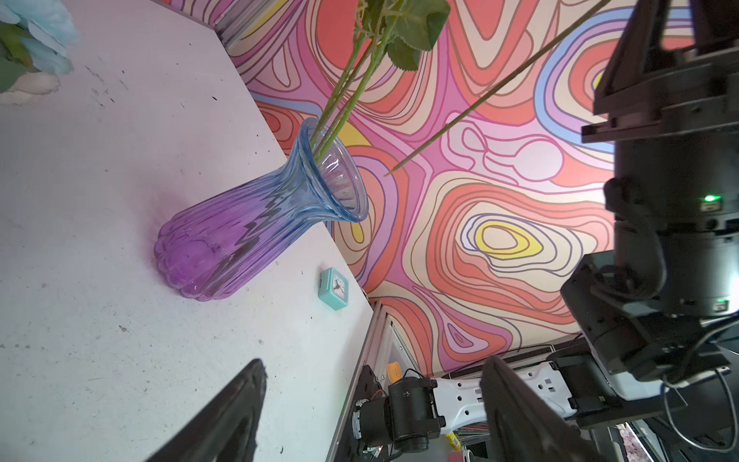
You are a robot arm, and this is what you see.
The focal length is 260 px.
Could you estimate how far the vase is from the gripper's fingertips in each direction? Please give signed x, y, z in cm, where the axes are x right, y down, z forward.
(-14.4, -4.1, 15.8)
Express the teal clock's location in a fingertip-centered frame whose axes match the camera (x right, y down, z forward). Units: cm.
(-7.3, 5.7, 42.2)
